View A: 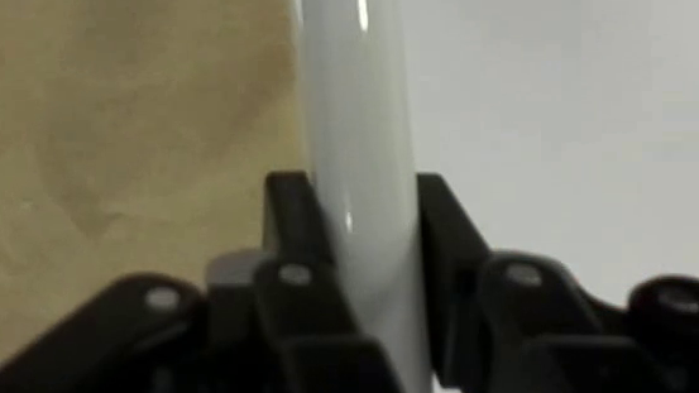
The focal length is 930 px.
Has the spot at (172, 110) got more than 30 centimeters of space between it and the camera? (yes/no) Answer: No
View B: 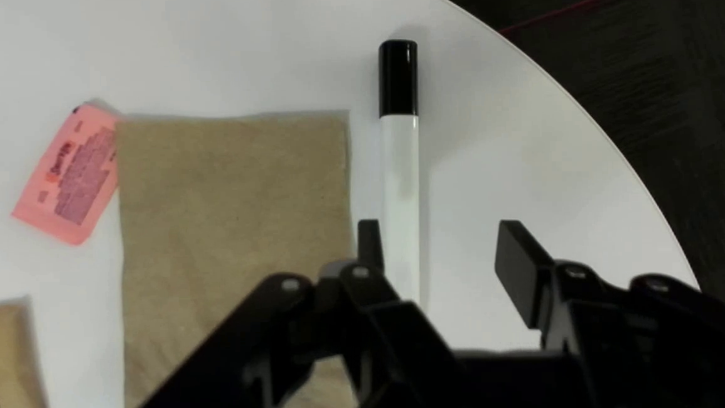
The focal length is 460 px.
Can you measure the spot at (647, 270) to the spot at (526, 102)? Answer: 11 centimeters
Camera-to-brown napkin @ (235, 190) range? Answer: 22 centimeters
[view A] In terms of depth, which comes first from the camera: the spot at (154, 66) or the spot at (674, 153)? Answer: The spot at (154, 66)
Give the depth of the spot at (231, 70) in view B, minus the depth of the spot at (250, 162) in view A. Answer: -4 centimeters
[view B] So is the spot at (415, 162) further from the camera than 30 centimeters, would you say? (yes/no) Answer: No
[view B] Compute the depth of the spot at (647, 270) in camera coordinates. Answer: 24 centimeters
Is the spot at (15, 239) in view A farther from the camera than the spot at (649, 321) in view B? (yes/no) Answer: Yes
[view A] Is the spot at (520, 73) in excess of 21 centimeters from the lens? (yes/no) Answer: Yes
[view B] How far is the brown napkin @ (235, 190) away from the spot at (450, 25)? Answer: 13 centimeters
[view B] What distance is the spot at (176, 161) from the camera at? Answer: 22 centimeters
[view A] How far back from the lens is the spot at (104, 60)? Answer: 24 centimeters
